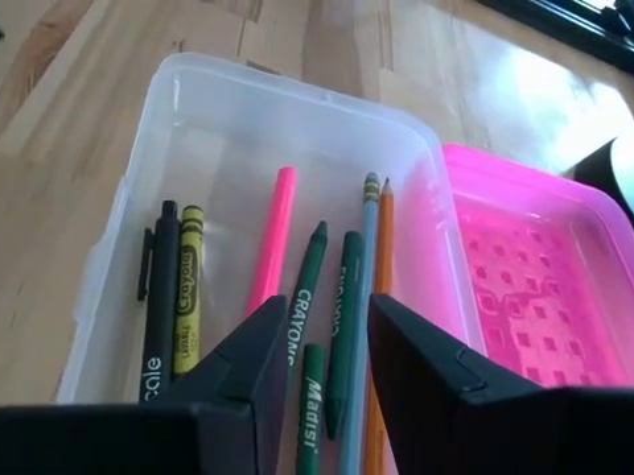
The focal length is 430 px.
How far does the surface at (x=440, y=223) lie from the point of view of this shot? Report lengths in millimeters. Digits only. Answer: 196
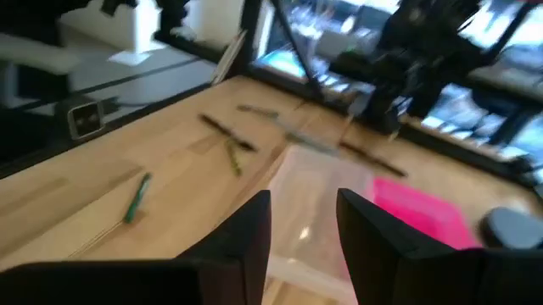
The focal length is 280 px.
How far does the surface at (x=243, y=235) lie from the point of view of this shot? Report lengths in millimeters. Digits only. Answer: 69
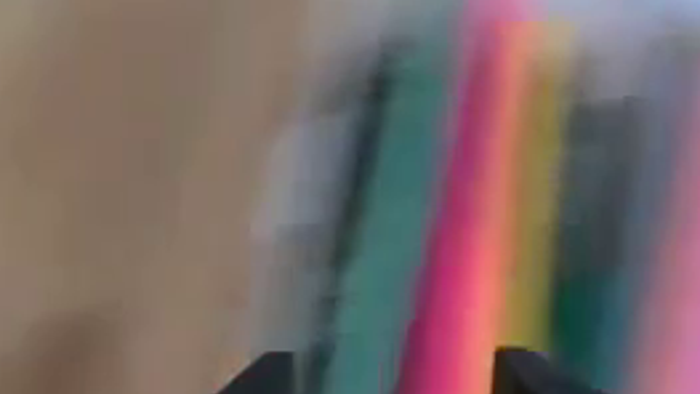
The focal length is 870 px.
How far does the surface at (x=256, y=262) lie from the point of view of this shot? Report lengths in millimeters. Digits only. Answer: 210
